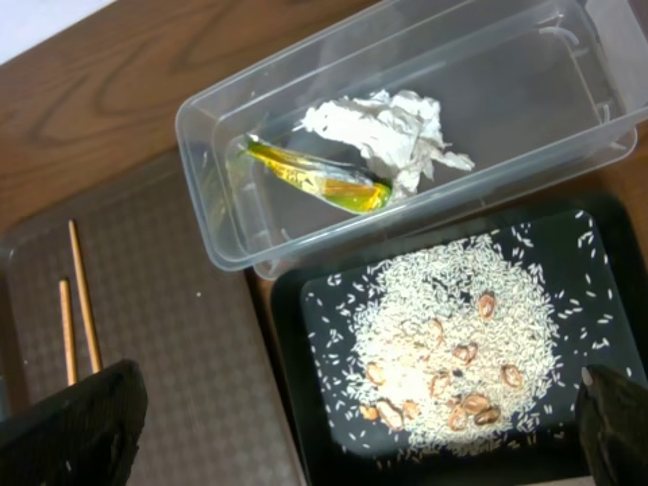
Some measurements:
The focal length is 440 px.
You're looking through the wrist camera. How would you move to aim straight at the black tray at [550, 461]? Correction is 146 millimeters to the right and 215 millimeters down.
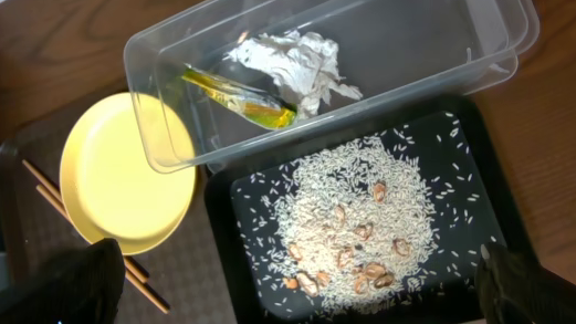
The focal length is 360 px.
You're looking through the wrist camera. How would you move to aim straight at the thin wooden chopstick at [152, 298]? Correction is 166 millimeters to the left and 262 millimeters down.
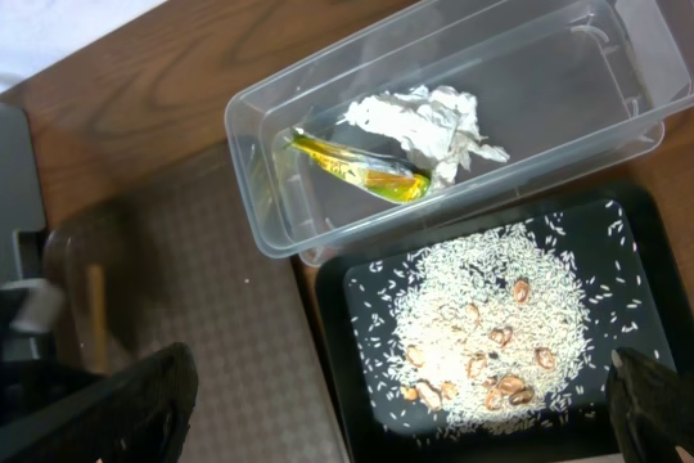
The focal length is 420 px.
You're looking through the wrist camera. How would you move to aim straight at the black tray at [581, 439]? Correction is 145 millimeters to the right and 215 millimeters down.
